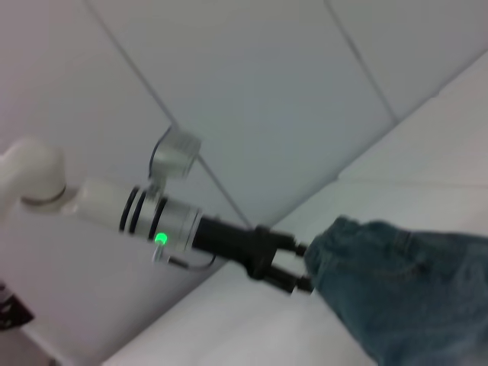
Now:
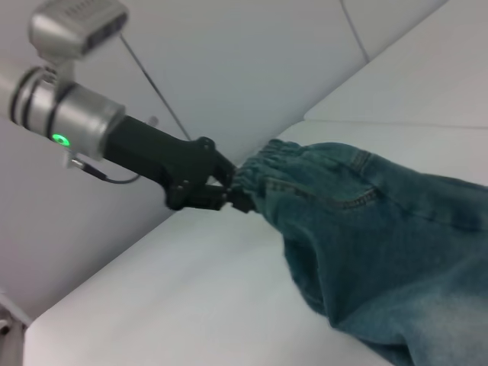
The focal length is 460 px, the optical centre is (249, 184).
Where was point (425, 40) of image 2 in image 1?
[451, 101]
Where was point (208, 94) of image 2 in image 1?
[246, 160]
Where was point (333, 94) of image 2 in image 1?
[365, 155]
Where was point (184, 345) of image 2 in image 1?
out of view
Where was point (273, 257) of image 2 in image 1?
[313, 317]
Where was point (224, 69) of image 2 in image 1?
[261, 137]
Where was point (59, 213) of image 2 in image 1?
[111, 275]
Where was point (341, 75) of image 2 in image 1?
[371, 136]
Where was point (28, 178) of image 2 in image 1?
[85, 244]
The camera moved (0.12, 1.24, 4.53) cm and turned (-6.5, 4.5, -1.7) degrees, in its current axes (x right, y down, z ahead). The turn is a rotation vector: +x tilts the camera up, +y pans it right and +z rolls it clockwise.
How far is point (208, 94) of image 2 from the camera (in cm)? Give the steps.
Same point in image 1: (246, 160)
Lens distortion: small
Without the rotation = (246, 160) rotated by (6.5, -4.5, 1.7) degrees = (211, 106)
Shift in y = 106 - 94 = 12 px
Pixels from centre = 106 - 184 = -78 px
Depth = (focal length × move down - pixels from centre × move ahead) / shift = (460 × 1.24 - (-78) × 4.53) / 12 = (570.4 - (-353.34)) / 12 = 923.74 / 12 = 77.0 cm
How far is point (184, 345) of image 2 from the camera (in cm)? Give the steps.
Same point in image 1: out of view, so can't triangulate
Estimated depth ≈ 47.3 cm
